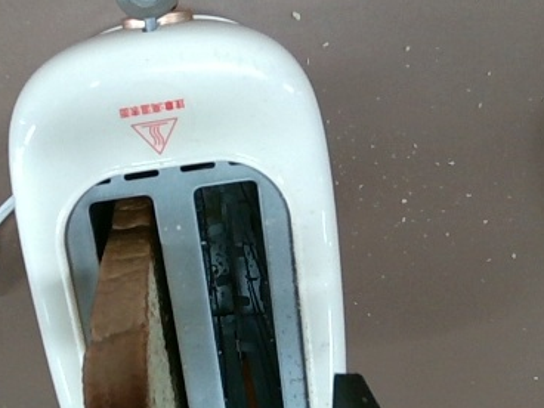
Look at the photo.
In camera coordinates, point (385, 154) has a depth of 0.40 metres.
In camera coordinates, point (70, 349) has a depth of 0.23 metres.
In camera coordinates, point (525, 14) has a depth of 0.39 metres.
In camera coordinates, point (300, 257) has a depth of 0.23 metres.
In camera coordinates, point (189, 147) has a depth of 0.21 metres.
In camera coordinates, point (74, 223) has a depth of 0.22 metres.
